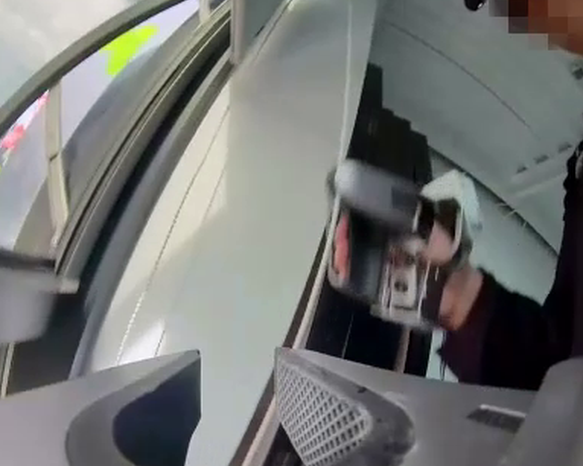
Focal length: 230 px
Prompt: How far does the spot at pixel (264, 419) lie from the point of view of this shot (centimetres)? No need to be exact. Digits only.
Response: 25

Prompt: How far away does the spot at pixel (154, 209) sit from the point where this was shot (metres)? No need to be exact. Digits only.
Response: 0.29

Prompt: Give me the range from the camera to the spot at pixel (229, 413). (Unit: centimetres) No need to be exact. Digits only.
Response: 25

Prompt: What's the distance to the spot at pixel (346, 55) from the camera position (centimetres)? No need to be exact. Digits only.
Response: 45

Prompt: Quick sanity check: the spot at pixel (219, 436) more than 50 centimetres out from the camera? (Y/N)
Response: N

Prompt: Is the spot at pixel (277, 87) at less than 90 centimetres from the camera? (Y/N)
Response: Y

